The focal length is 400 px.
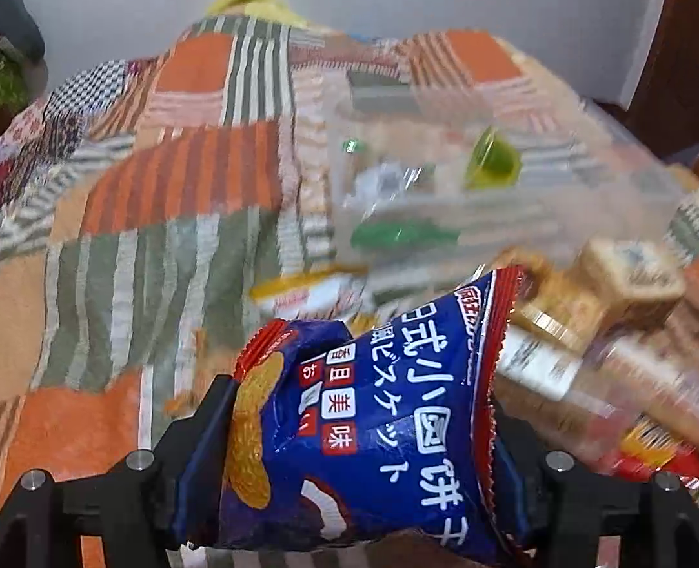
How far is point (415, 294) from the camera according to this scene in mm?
244

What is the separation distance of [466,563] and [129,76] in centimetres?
105.6

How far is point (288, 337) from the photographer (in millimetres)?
113

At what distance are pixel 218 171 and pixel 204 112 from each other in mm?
273

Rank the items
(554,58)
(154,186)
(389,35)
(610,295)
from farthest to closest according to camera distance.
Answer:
1. (554,58)
2. (389,35)
3. (154,186)
4. (610,295)

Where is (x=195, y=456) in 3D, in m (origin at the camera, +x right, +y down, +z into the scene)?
(-0.033, 0.037, 0.074)

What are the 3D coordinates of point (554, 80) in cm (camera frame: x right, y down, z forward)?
(36.9, -36.7, 58.0)

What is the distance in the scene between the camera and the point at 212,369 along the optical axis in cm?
20.9

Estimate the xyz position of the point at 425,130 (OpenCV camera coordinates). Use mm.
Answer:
(85, -172, 417)

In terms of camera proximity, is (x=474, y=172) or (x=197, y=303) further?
(x=474, y=172)

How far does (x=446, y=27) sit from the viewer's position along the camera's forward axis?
1.436 meters

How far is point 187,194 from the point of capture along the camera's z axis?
11.28 inches

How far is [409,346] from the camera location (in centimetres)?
9.1

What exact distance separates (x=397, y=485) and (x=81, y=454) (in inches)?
7.51

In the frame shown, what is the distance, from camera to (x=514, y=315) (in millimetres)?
194

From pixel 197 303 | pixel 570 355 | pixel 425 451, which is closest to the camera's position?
pixel 425 451

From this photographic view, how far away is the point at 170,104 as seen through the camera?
0.504 m

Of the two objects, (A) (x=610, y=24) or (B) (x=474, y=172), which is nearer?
(B) (x=474, y=172)

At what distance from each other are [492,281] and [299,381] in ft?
0.178

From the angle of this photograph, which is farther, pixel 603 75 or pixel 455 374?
pixel 603 75

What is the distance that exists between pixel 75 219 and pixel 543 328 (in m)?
0.344

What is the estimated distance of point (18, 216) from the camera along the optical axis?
28.7 centimetres

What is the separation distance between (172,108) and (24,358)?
0.423m
